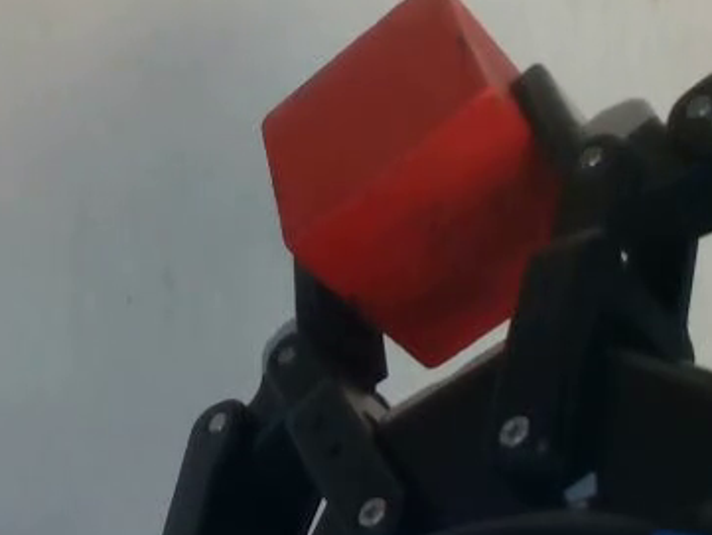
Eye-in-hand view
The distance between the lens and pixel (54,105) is 40 cm.
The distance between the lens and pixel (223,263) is 44 cm.
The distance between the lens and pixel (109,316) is 45 cm.
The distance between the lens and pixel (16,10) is 39 cm.
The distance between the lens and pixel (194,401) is 47 cm.
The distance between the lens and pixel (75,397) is 46 cm.
